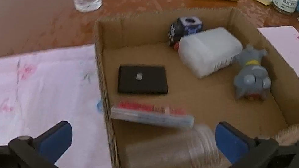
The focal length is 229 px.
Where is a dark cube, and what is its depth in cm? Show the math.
Location: (185, 28)
Edges: (168, 39), (198, 18)
Apparent size = √((198 - 168)² + (39 - 18)²) = 37 px
True size ≈ 5.9 cm
Depth = focal length · true size / apparent size = 229 · 5.9 / 37 = 36.5 cm
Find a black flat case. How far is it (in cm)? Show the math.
Location: (143, 80)
Edges: (118, 79), (167, 80)
Apparent size = √((167 - 118)² + (80 - 79)²) = 49 px
True size ≈ 6.7 cm
Depth = focal length · true size / apparent size = 229 · 6.7 / 49 = 31.3 cm
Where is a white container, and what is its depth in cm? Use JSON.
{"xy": [208, 51], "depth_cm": 31.3}
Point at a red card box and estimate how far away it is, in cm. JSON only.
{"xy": [151, 112], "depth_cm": 26.2}
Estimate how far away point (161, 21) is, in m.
0.358
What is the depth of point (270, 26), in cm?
47.4
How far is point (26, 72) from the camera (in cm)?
33.4
